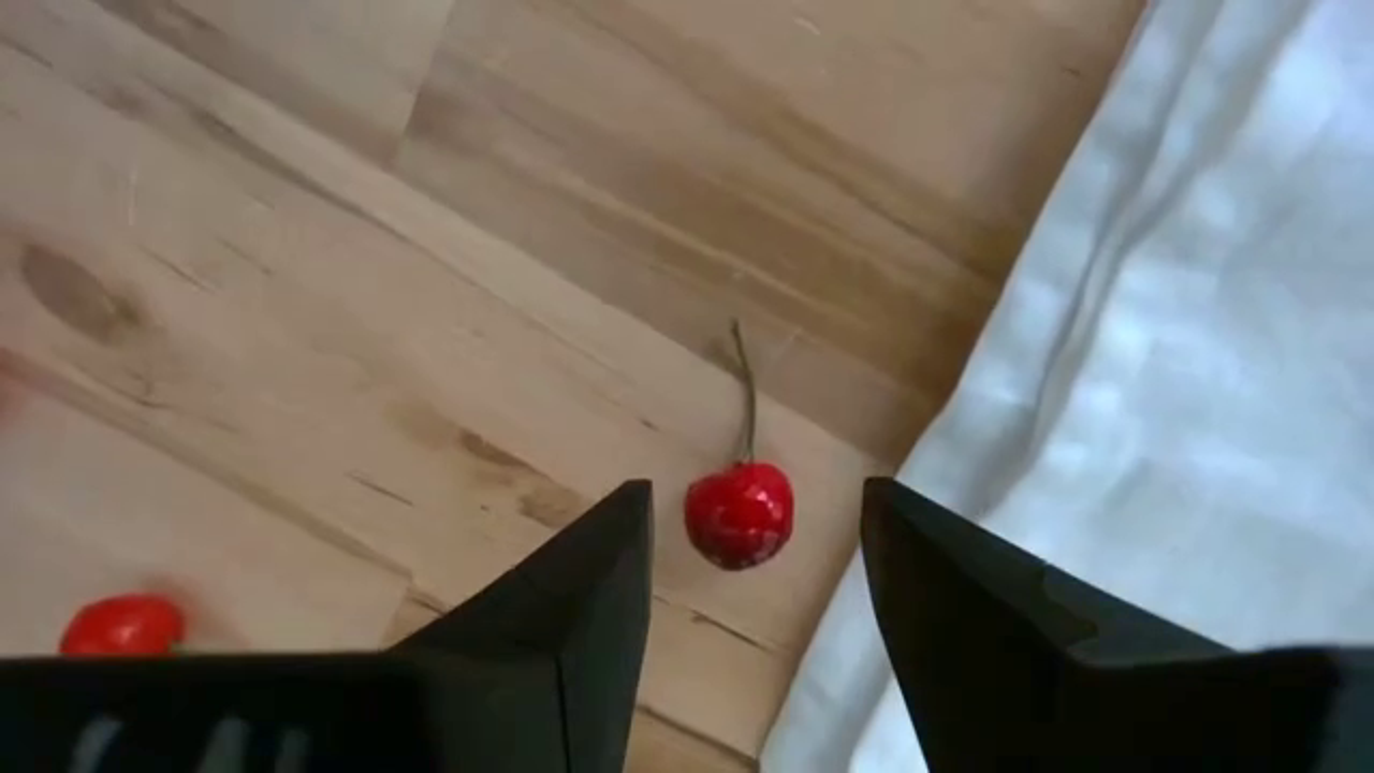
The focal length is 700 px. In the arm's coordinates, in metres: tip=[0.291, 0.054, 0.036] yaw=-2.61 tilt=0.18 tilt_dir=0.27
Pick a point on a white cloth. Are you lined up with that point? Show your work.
White cloth: pixel (1147, 441)
Where the gripper would land: (786, 409)
Error right in the image ≈ 0.067 m
Error up in the image ≈ 0.002 m
Image right, in the arm's axes = (cos(yaw), sin(yaw)) = (cos(-2.61), sin(-2.61)) = (-0.862, -0.507)
Image up, in the arm's axes = (-sin(yaw), cos(yaw)) = (0.507, -0.862)
Move = error right · image right + error up · image up = 0.067 · (-0.862, -0.507) + 0.002 · (0.507, -0.862) = (-0.057, -0.036) m
New position = tip + move = (0.291, 0.054) + (-0.057, -0.036) = (0.234, 0.018) m
Length of the move = √((-0.057)² + (-0.036)²) = 0.067 m
Lined up (within 0.02 m)? 0.067 ≥ 0.02, so no
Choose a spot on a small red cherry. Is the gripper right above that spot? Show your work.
Small red cherry: pixel (737, 505)
Where the gripper would land: (786, 409)
Error right in the image ≈ -0.009 m
Error up in the image ≈ -0.017 m
Image right, in the arm's axes = (cos(yaw), sin(yaw)) = (cos(-2.61), sin(-2.61)) = (-0.862, -0.507)
Image up, in the arm's axes = (-sin(yaw), cos(yaw)) = (0.507, -0.862)
Move = error right · image right + error up · image up = -0.009 · (-0.862, -0.507) + (-0.017) · (0.507, -0.862) = (-0.001, 0.019) m
New position = tip + move = (0.291, 0.054) + (-0.001, 0.019) = (0.290, 0.073) m
Length of the move = √((-0.001)² + 0.019²) = 0.019 m
Lined up (within 0.02 m)? 0.019 < 0.02, so yes
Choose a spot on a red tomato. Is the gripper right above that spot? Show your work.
Red tomato: pixel (132, 623)
Where the gripper would land: (786, 409)
Error right in the image ≈ -0.162 m
Error up in the image ≈ -0.060 m
Image right, in the arm's axes = (cos(yaw), sin(yaw)) = (cos(-2.61), sin(-2.61)) = (-0.862, -0.507)
Image up, in the arm's axes = (-sin(yaw), cos(yaw)) = (0.507, -0.862)
Move = error right · image right + error up · image up = -0.162 · (-0.862, -0.507) + (-0.060) · (0.507, -0.862) = (0.109, 0.134) m
New position = tip + move = (0.291, 0.054) + (0.109, 0.134) = (0.400, 0.188) m
Length of the move = √(0.109² + 0.134²) = 0.173 m
Lined up (within 0.02 m)? 0.173 ≥ 0.02, so no
